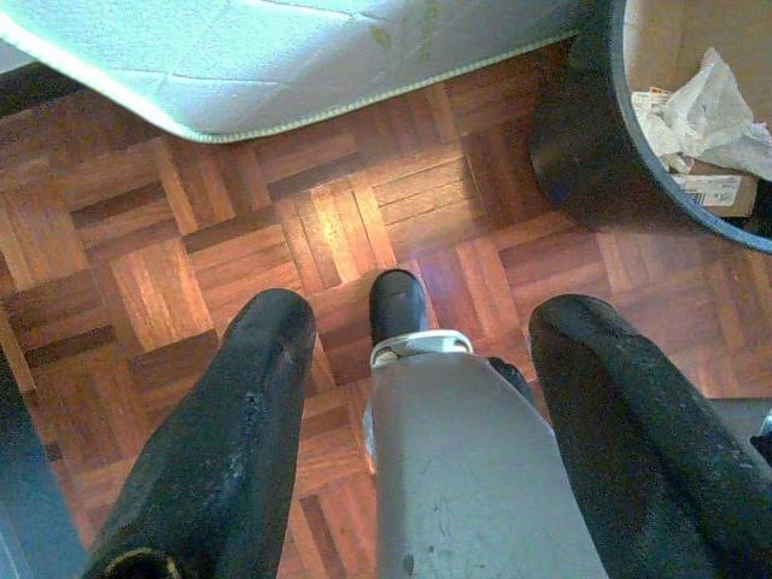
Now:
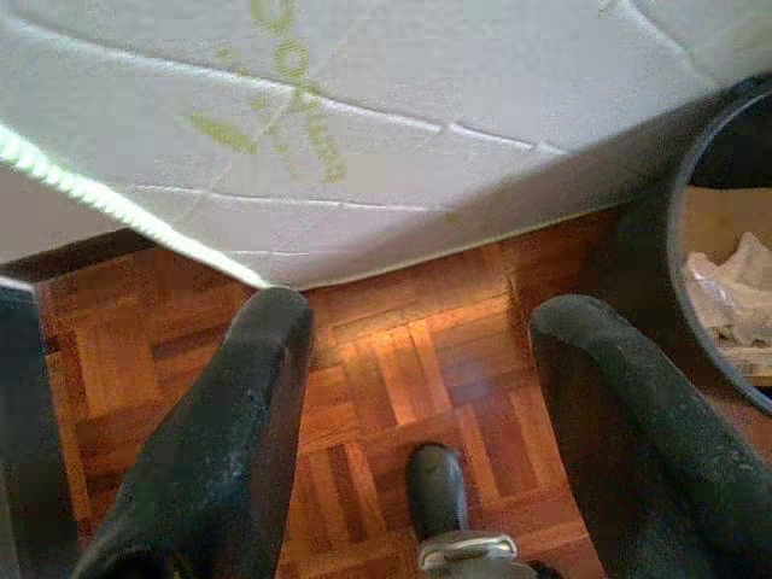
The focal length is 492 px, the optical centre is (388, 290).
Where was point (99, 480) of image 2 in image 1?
[37, 352]
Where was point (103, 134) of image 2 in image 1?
out of view
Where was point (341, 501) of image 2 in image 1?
hidden
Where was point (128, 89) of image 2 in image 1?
out of view
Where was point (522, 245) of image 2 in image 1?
[470, 85]
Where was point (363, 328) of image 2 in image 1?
[301, 183]
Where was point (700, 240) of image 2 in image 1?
[660, 62]
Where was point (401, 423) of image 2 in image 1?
[345, 282]
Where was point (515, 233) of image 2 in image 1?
[463, 70]
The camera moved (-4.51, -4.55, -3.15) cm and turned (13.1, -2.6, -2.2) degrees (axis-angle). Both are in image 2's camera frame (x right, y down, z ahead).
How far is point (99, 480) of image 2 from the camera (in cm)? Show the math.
In image 1: (37, 352)
Lens distortion: small
Without the rotation = (37, 352) rotated by (-13.1, 2.6, 2.2) degrees = (48, 454)
Shift in x = 48 − 99 = -51 px
Pixels from centre = 48 − 388 = -340 px
Depth = (focal length × move right − pixels from centre × move ahead) / shift = (492 × (-4.51) − (-340) × (-3.15)) / (-51) = (-2218.92 − 1071) / (-51) = -3289.92 / (-51) = 64.5 cm
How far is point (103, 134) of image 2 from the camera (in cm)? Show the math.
In image 1: out of view, so can't triangulate
Depth by eye ≈ 21.8 cm
